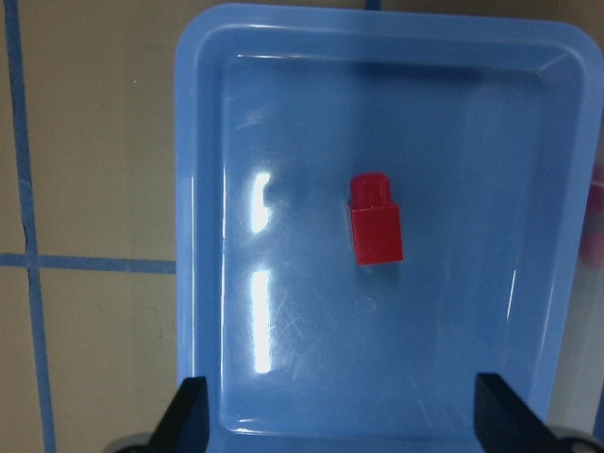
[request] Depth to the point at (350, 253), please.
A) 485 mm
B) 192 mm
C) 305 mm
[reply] C
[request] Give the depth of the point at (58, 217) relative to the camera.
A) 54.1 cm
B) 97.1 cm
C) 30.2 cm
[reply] C
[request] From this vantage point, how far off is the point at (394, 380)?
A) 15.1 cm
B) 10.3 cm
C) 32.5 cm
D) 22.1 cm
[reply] C
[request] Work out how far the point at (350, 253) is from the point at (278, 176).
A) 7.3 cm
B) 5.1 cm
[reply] A
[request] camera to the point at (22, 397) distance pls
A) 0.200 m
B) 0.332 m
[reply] B
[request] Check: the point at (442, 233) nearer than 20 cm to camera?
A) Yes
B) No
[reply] B
